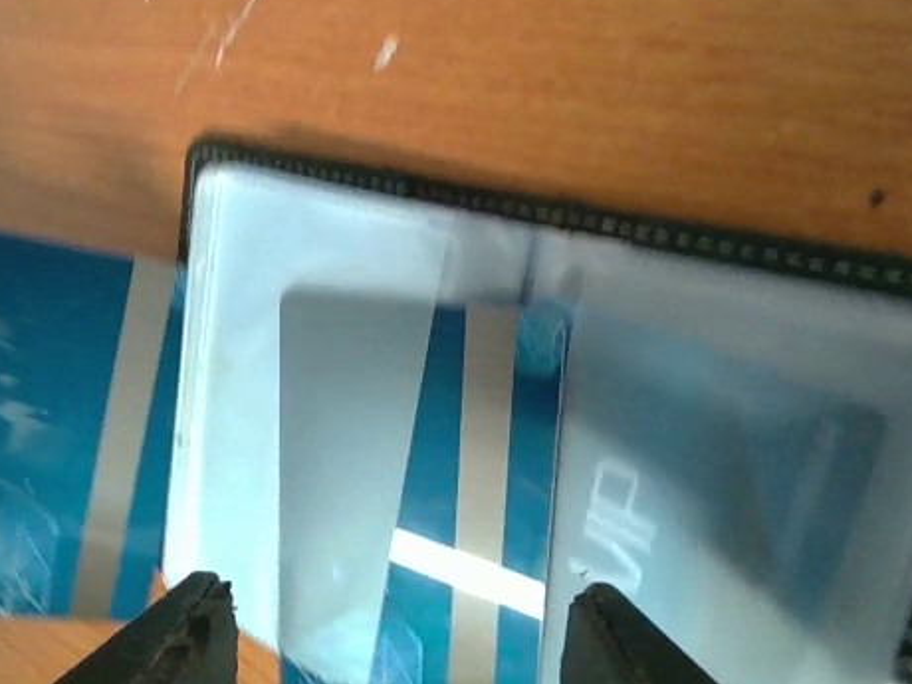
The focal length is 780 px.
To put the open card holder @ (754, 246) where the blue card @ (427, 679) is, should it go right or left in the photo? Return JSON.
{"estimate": "left"}

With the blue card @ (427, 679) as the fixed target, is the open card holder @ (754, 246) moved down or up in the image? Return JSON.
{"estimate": "down"}

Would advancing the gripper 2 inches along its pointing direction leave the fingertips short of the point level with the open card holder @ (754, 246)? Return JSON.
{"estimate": false}

